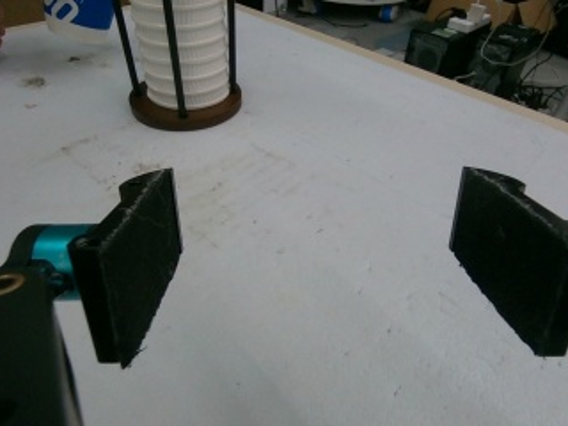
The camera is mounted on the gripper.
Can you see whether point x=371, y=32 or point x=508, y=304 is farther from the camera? Point x=371, y=32.
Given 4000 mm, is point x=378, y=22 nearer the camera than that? Yes.
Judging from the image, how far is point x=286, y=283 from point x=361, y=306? 44 mm.
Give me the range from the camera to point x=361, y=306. 217 mm.
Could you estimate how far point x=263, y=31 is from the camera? 548 mm.
